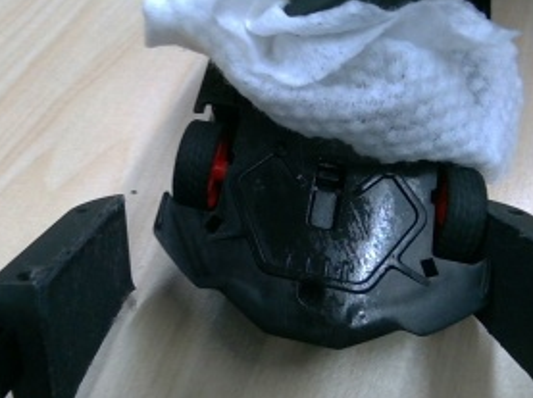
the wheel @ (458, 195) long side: 1.7 centimetres
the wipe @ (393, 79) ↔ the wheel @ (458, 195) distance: 2.5 centimetres
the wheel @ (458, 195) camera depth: 7.7 centimetres
